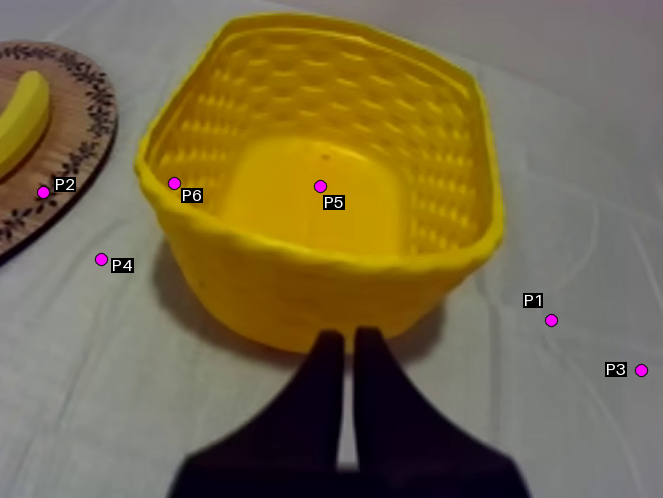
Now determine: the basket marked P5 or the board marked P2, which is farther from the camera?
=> The basket.
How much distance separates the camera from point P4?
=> 303 millimeters.
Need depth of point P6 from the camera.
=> 270 millimeters.
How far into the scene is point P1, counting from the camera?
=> 345 millimeters.
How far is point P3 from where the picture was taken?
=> 332 millimeters.
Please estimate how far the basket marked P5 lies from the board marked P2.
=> 203 millimeters.
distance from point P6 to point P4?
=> 80 millimeters.
